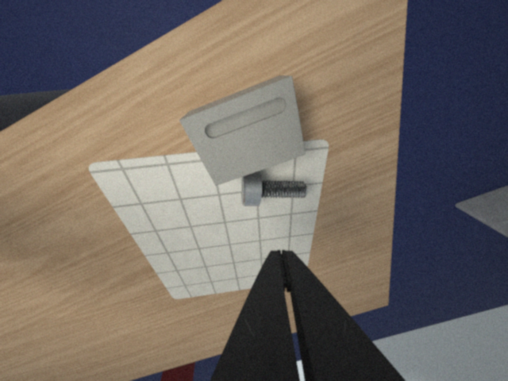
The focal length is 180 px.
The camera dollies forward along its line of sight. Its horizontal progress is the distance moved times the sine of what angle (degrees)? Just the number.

34

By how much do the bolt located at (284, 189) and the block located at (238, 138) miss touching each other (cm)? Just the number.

0.8

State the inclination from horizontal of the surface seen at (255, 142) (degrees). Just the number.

0

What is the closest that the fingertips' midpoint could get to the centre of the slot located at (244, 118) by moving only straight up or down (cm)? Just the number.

6.6

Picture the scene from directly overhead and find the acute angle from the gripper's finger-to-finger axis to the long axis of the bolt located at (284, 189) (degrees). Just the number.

5

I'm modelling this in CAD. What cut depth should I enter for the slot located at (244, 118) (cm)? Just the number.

0.4

